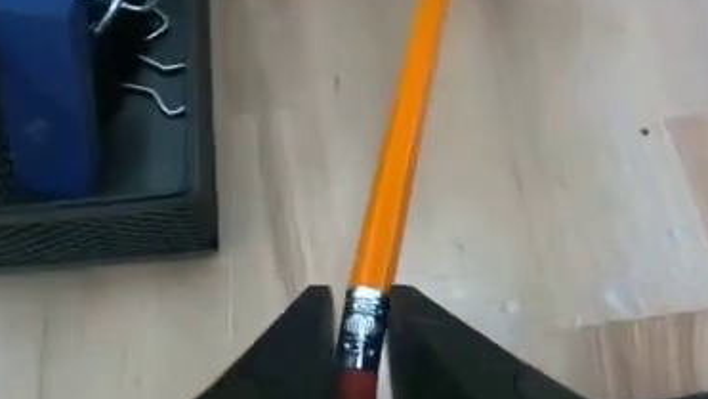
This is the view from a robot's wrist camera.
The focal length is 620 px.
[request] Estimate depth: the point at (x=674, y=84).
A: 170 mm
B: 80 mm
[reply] A: 170 mm
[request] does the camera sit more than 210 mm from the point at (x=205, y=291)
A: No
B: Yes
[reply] A: No
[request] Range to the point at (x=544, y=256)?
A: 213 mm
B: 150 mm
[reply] B: 150 mm
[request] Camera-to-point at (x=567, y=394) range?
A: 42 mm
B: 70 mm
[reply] B: 70 mm
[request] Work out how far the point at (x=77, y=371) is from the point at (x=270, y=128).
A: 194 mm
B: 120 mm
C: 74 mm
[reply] C: 74 mm
